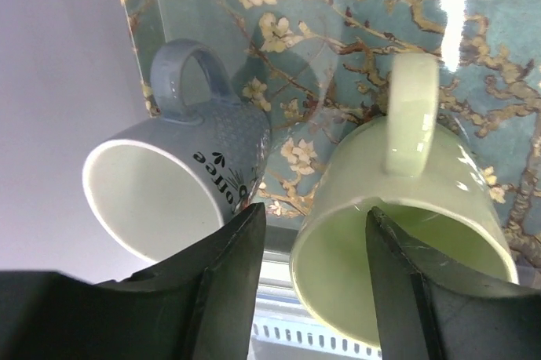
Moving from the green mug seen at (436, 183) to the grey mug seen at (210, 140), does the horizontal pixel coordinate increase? no
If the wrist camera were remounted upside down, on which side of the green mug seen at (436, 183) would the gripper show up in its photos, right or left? right
